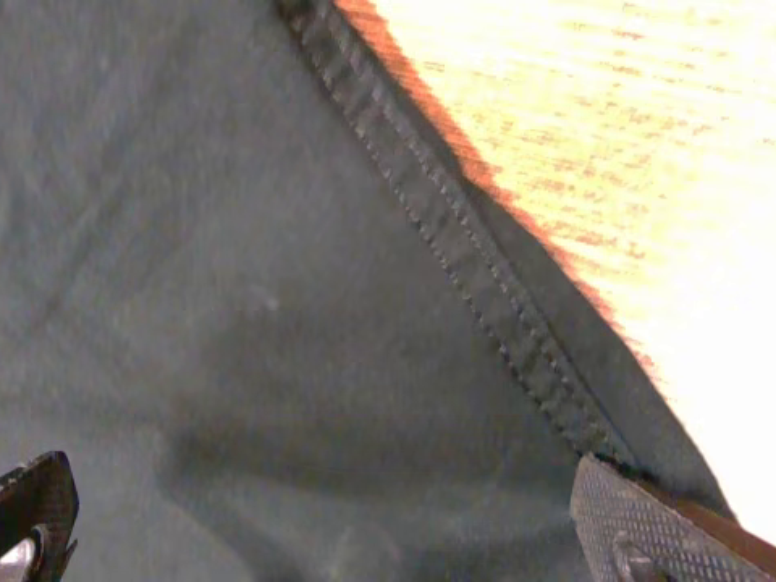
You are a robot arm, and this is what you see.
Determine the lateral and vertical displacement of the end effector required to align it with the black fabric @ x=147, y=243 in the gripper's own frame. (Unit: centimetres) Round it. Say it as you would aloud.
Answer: Four centimetres left, three centimetres up
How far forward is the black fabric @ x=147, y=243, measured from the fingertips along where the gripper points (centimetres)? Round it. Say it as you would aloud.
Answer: Four centimetres
